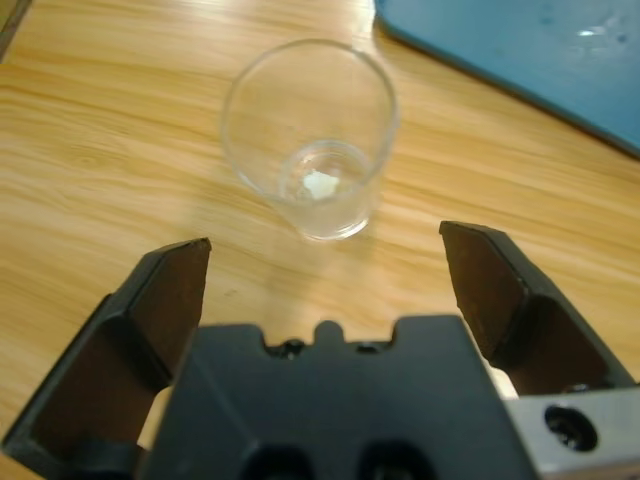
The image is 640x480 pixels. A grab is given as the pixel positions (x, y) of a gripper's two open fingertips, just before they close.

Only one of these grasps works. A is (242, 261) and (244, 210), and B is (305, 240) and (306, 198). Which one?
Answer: B

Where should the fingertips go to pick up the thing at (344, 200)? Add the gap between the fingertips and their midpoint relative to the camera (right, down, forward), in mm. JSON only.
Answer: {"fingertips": [[304, 194], [306, 245]], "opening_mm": 34, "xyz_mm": [-14, -26, 190]}

